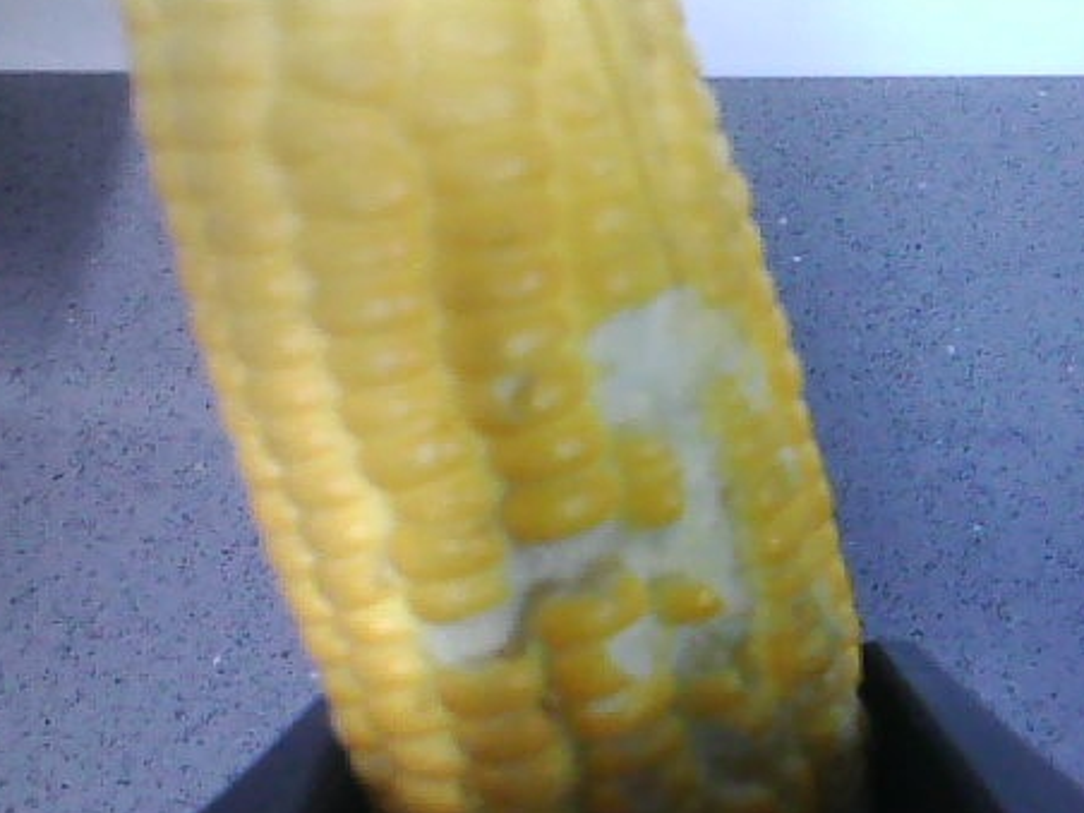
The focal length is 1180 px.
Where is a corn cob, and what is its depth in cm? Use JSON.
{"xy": [495, 339], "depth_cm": 8.3}
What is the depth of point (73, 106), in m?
0.614
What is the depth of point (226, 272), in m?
0.083
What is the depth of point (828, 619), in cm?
10.0
